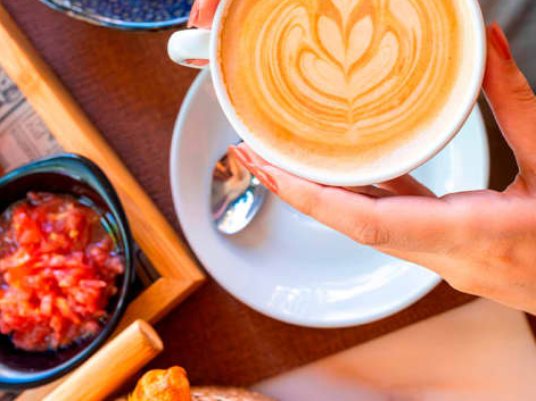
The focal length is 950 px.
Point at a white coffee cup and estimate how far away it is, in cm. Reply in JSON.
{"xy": [419, 153], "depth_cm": 37.8}
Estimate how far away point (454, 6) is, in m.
0.38
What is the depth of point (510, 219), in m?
0.37
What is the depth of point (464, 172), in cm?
46.1
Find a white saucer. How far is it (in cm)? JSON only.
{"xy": [296, 241], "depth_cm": 49.0}
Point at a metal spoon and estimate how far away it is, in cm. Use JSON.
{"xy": [234, 195], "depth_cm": 48.5}
